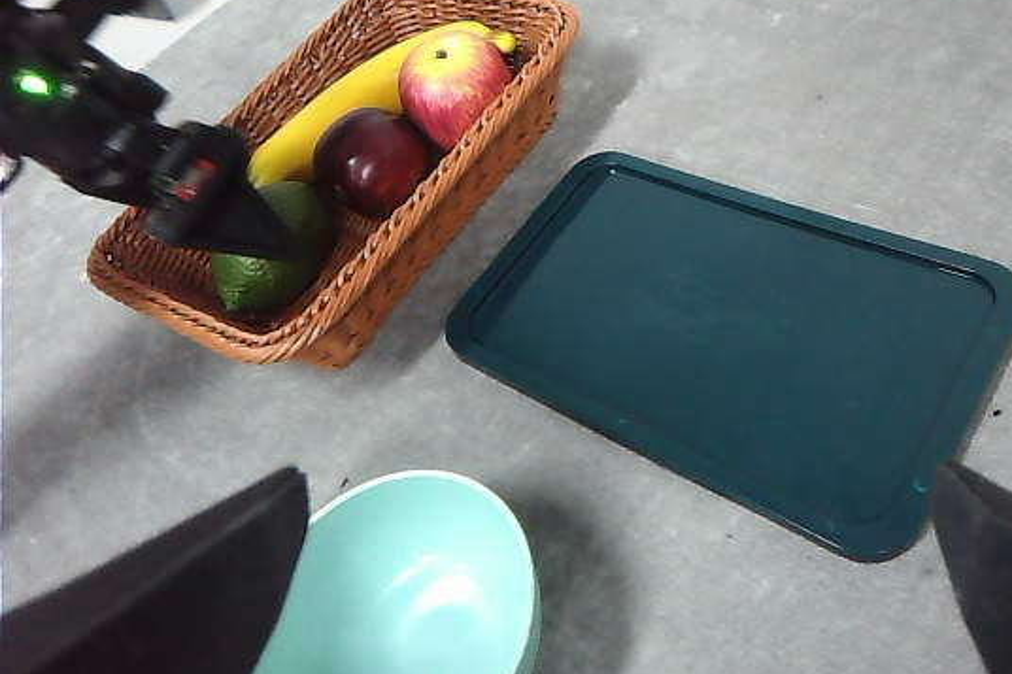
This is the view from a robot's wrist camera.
Input: Which one is the better candidate to cover up the other by being placed over it, the red apple or the dark green tray at pixel <737, 348>?
Output: the dark green tray
Input: If someone wrote a plus sign in front of their answer for the length of the dark green tray at pixel <737, 348> minus the length of the red apple, did they err?
Output: no
Input: Hooking the dark green tray at pixel <737, 348> and towing it rightward across the picture would take it which way, toward the centre or away from the centre?
Output: away from the centre
Input: Tapping the avocado on its right edge sends it which way, away from the centre or toward the centre of the image?
Output: away from the centre
Input: If the avocado gets towed away from the middle of the image, which side goes last, left or right?
Output: right
